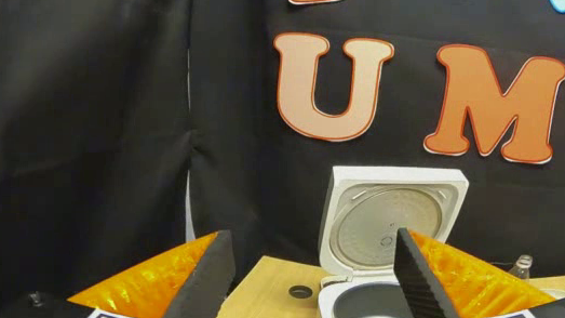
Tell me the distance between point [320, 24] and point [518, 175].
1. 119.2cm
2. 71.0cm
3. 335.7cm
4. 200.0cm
2
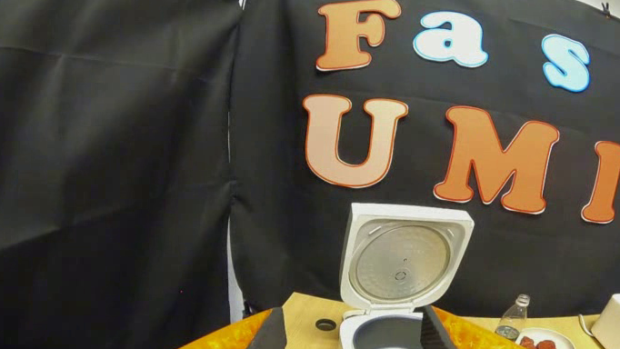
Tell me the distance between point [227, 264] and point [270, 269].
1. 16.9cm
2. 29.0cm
1
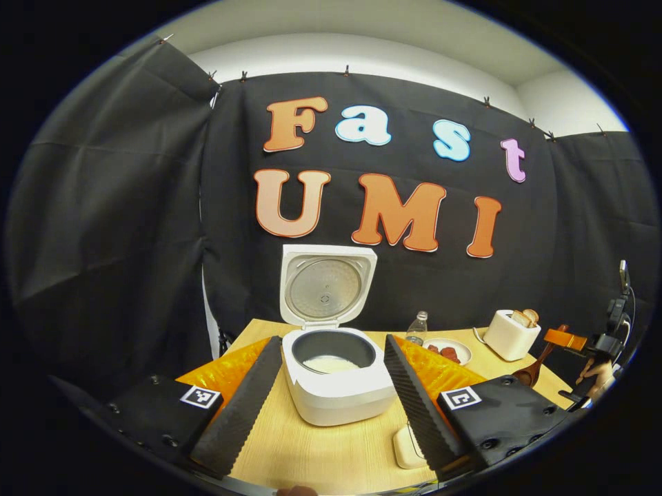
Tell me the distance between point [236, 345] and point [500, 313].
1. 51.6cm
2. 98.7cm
2
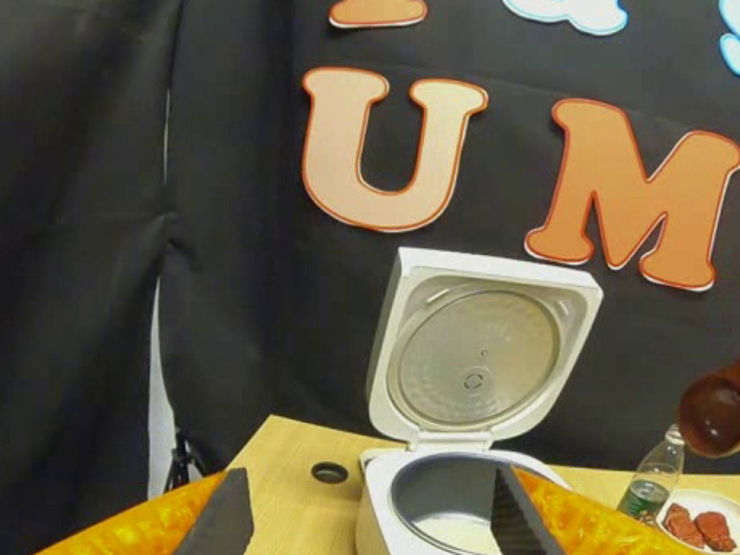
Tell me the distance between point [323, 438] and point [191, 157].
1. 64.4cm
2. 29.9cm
1
